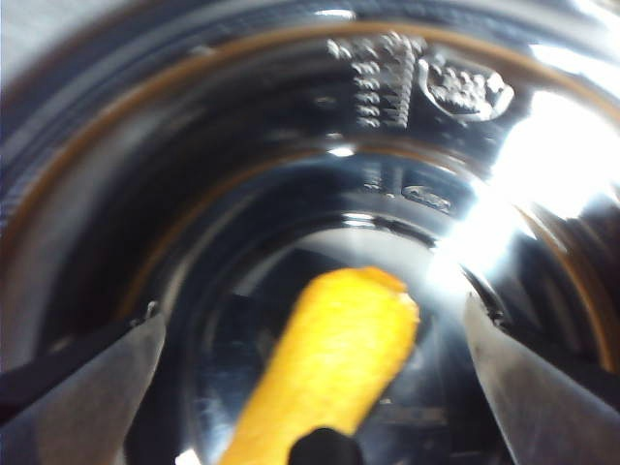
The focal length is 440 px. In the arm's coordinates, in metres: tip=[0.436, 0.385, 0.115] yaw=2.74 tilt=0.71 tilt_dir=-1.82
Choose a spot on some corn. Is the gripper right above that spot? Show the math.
Corn: at (330, 368)
Spot straight below the gripper: (320, 318)
Error right in the image ≈ 0.003 m
Error up in the image ≈ -0.015 m
Image right, in the arm's axes = (cos(yaw), sin(yaw)) = (cos(2.74), sin(2.74)) = (-0.920, 0.391)
Image up, in the arm's axes = (-sin(yaw), cos(yaw)) = (-0.391, -0.920)
Move = error right × image right + error up × image up = 0.003 × (-0.920, 0.391) + (-0.015) × (-0.391, -0.920) = (0.003, 0.015) m
Target = tip + move = (0.436, 0.385) + (0.003, 0.015) = (0.439, 0.400) m
Length of the move = √(0.003² + 0.015²) = 0.015 m
Lined up (within 0.02 m)? 0.015 < 0.02, so yes
